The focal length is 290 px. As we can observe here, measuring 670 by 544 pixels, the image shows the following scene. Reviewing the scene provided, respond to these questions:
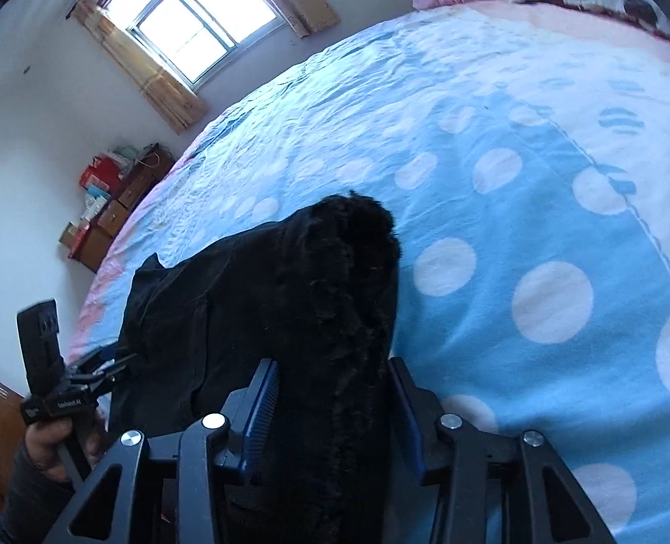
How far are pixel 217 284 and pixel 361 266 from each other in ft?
0.273

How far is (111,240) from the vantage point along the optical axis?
159.7 centimetres

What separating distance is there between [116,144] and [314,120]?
2.975 metres

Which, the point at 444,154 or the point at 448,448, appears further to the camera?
the point at 444,154

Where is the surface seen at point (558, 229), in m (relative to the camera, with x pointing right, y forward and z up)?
(0.087, 0.087, 0.018)

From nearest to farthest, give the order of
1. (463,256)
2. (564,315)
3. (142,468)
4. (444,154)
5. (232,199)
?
1. (142,468)
2. (564,315)
3. (463,256)
4. (444,154)
5. (232,199)

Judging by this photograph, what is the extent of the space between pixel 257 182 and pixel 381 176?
189 mm

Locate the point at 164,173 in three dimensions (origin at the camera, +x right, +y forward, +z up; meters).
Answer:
(-1.530, 2.185, 0.916)

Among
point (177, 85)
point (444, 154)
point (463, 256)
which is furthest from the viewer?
point (177, 85)

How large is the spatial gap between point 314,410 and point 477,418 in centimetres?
5.7

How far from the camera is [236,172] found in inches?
16.30

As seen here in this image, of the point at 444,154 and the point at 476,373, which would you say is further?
the point at 444,154

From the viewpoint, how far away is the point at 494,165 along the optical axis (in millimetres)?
128

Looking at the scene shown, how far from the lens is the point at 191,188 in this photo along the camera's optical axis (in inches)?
21.82

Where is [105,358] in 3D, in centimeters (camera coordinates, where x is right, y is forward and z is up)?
(-27.2, 25.2, -9.8)

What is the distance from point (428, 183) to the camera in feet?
0.517

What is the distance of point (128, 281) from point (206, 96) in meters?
2.225

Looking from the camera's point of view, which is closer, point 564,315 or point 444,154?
point 564,315

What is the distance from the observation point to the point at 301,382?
0.100 metres

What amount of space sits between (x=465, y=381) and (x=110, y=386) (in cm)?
27.0

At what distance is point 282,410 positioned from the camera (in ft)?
0.325

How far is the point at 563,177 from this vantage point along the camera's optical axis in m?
0.094

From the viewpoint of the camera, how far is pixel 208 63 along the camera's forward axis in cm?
178.7
